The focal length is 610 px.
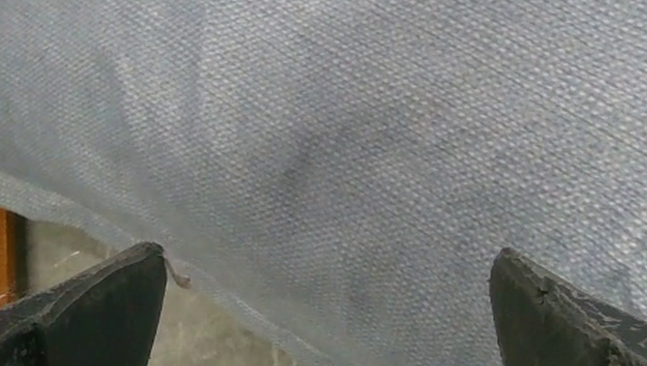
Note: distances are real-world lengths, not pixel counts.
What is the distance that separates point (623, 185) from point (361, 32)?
9.7cm

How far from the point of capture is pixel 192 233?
268mm

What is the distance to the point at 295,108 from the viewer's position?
21.6 centimetres

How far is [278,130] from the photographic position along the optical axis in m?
0.219

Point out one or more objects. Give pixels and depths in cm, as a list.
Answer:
- cloth (459, 55): 19.3 cm

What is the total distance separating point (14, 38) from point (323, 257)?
7.23 inches

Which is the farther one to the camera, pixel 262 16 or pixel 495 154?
pixel 262 16

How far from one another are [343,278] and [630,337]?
0.465 feet

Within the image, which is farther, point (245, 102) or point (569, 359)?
point (245, 102)

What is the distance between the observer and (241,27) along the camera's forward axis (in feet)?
0.741

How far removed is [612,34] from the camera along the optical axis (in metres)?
0.180

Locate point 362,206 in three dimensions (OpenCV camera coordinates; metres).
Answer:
(0.014, 0.008, 0.210)

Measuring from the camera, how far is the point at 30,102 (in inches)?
11.29

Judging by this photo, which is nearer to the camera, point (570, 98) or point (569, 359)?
point (569, 359)

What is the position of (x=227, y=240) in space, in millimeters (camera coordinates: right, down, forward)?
(-40, 24, 251)

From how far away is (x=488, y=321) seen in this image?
197mm

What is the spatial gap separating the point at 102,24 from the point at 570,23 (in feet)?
0.608

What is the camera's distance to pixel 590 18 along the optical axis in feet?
0.598
